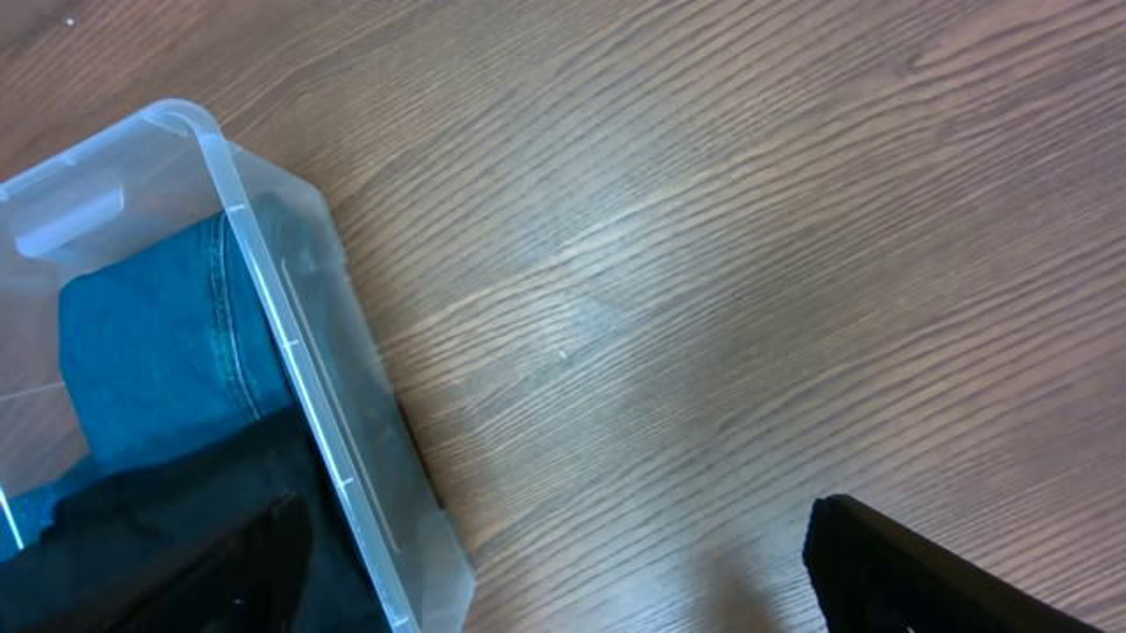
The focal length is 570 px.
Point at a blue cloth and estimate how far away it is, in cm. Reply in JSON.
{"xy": [169, 363], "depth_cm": 38.2}
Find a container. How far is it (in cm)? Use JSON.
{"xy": [159, 173], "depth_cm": 36.3}
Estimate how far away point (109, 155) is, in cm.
33.3
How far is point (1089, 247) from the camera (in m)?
0.37
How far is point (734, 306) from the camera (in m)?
0.40
